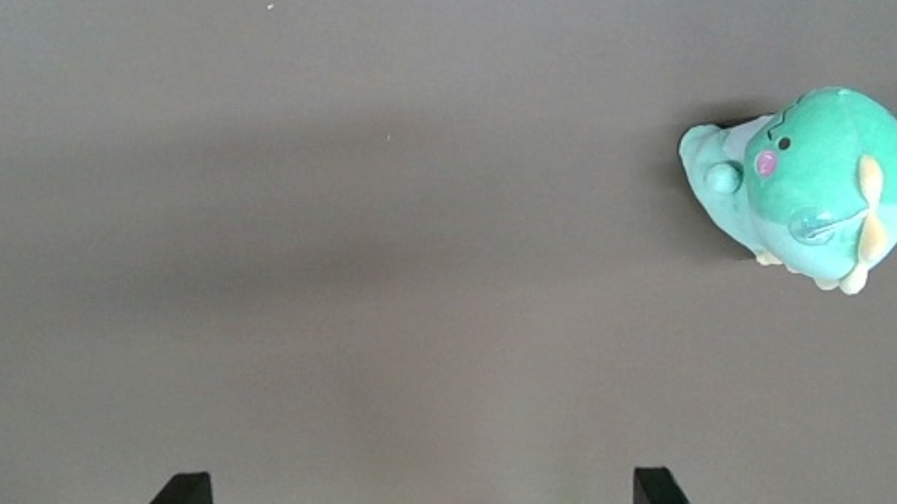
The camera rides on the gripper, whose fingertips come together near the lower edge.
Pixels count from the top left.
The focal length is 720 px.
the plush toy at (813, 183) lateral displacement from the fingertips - right: 221 millimetres
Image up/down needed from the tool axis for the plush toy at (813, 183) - up
